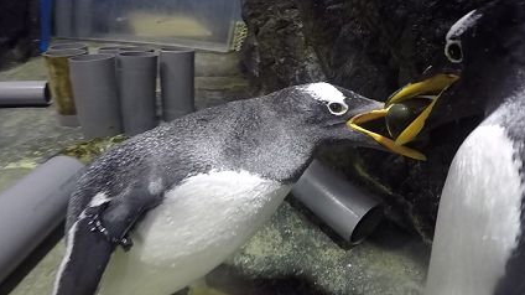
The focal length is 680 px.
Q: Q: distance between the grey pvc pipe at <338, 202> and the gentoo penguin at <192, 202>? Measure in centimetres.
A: 44.0
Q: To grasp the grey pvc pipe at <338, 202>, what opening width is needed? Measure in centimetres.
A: 9.5
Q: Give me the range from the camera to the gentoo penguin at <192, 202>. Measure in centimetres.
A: 98.0
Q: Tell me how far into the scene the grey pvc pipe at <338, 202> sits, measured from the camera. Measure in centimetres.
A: 136.4
